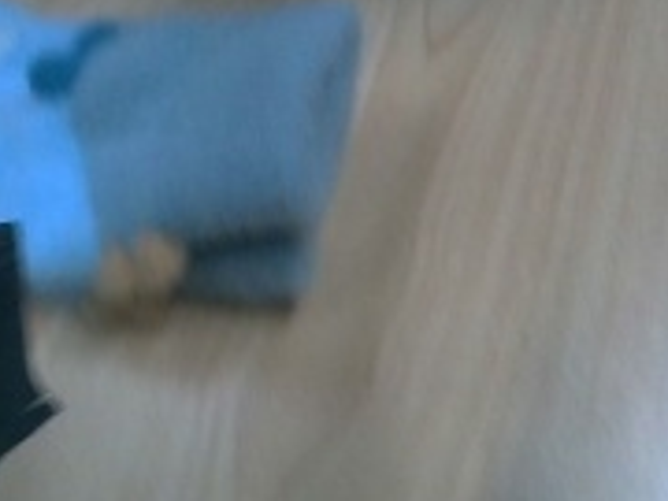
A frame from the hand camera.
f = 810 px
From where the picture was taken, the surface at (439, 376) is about 0.155 m away.
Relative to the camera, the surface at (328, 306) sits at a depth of 0.165 m.
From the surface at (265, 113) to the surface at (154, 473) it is 0.068 m.
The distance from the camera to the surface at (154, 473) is 0.145 m.
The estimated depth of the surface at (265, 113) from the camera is 0.144 m.
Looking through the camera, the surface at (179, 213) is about 0.148 m away.
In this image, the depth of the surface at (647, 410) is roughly 0.149 m.
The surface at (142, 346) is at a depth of 0.161 m.
